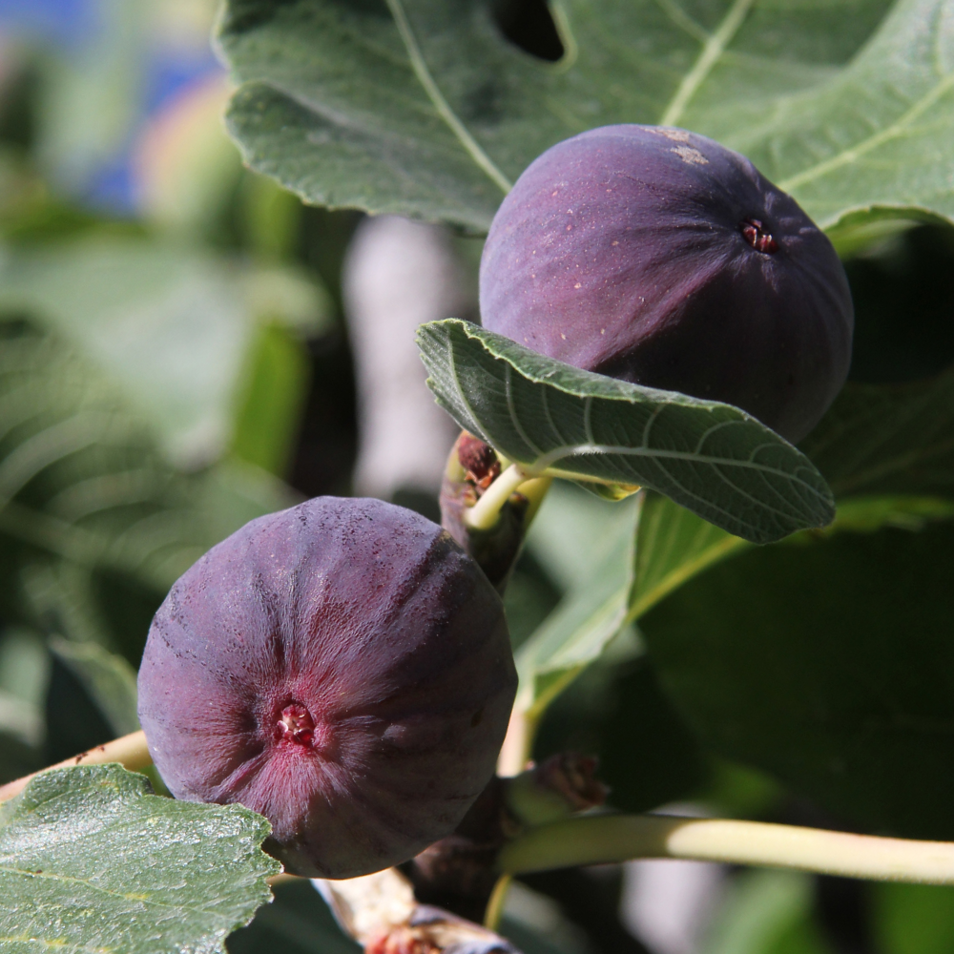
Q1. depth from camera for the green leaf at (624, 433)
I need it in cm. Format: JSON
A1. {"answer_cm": 17.8}

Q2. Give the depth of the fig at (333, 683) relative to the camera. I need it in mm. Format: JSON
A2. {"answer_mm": 172}

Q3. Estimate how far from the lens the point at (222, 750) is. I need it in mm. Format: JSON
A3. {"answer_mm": 176}

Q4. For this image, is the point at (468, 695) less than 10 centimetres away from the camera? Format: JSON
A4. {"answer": false}

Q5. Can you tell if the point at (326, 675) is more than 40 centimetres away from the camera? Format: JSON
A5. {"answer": false}

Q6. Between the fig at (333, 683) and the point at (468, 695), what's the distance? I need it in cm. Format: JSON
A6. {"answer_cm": 1.5}

